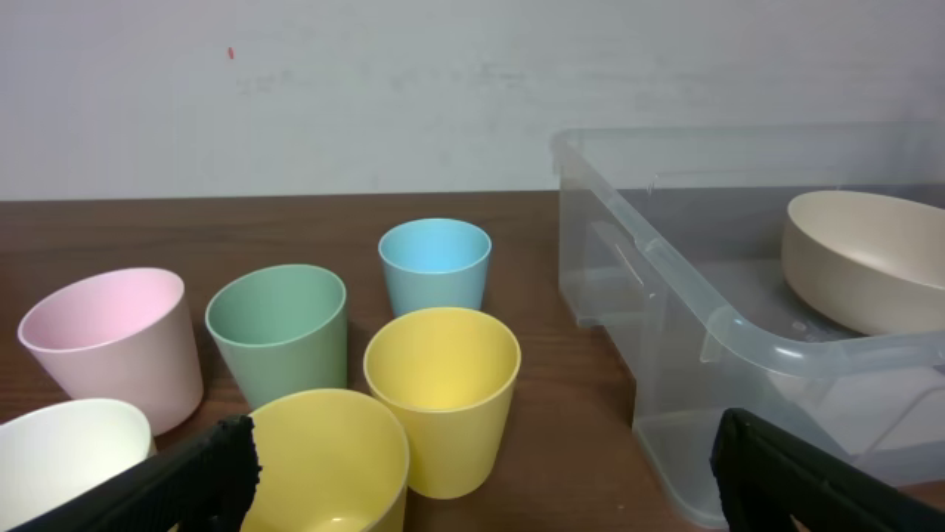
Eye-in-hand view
If the green cup at (276,316) should be pushed away from the pink cup at (104,345), do the fingers go on its right or left side in the camera image? -> left
Which direction should a lid resting on the pink cup at (104,345) be shifted in the image to cover the green cup at (276,316) instead, right or left? -> right
